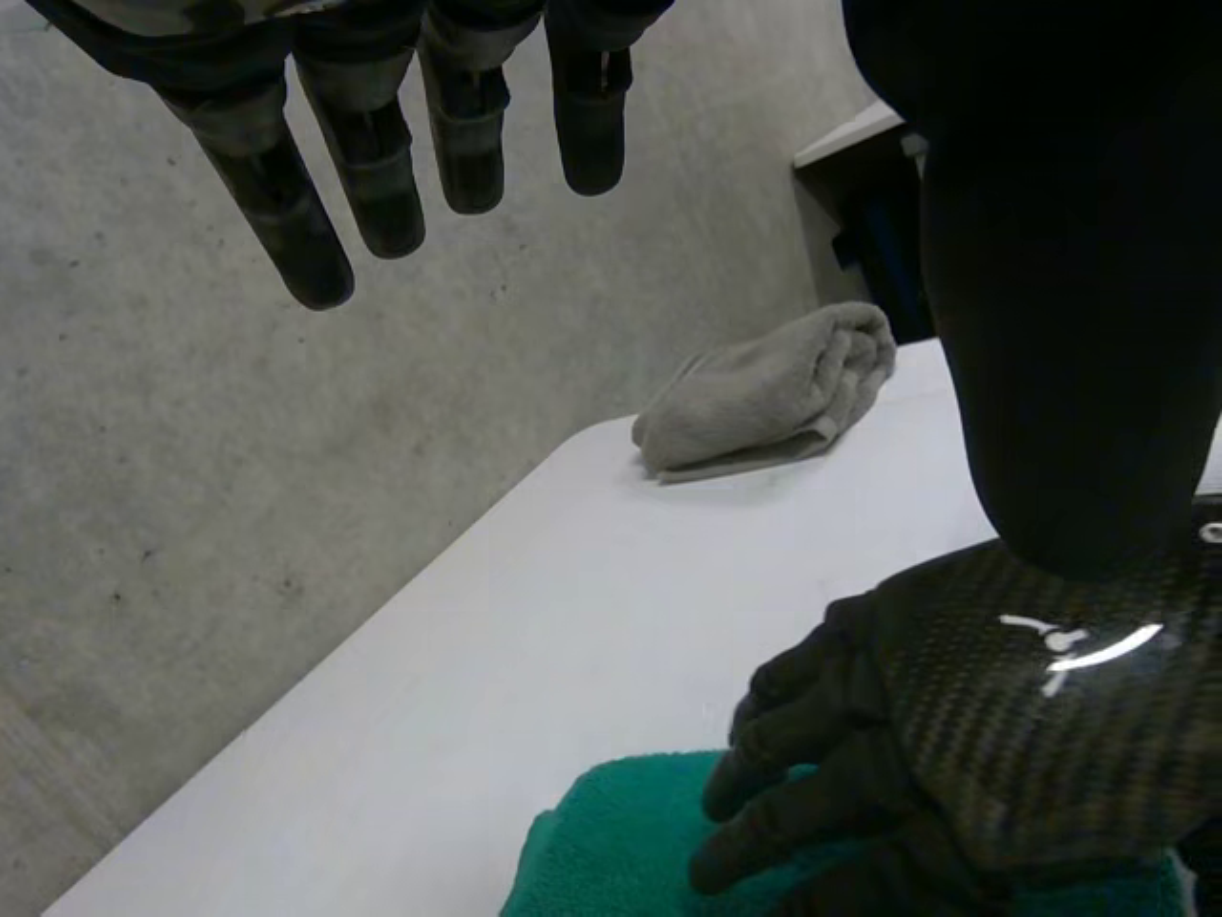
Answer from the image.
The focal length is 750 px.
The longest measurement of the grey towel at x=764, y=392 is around 24.0 cm.
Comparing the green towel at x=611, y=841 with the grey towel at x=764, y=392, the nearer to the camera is the green towel.
